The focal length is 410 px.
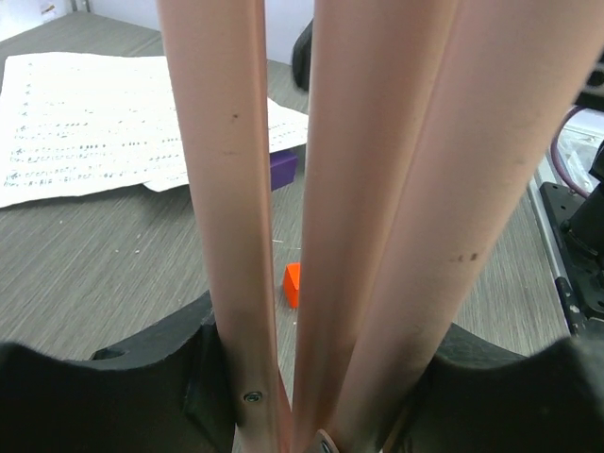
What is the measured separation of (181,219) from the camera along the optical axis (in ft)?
1.186

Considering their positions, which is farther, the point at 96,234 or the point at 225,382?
the point at 96,234

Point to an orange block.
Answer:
[291,284]

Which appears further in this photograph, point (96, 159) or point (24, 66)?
point (24, 66)

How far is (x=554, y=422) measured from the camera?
0.038 meters

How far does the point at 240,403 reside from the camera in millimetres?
101

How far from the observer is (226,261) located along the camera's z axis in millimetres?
73

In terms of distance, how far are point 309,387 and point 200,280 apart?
23.0 centimetres

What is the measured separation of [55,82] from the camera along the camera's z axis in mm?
485

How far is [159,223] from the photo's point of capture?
35.5 centimetres

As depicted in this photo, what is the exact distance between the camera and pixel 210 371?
0.087 meters

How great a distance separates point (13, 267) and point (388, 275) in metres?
0.326

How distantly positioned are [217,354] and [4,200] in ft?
1.116

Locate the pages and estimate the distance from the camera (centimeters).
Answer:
(104, 124), 44.4 centimeters

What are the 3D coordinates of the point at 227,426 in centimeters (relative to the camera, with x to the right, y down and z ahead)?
(-1.9, 5.2, 10.6)

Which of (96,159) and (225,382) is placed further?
(96,159)

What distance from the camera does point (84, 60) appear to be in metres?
0.534

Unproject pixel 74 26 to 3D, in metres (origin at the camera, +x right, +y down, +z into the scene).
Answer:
(-0.339, -0.297, 0.614)

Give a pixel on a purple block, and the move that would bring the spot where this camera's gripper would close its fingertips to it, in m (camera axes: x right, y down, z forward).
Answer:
(283, 169), offset (-0.020, -0.075, 0.253)

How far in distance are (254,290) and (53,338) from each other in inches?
9.81
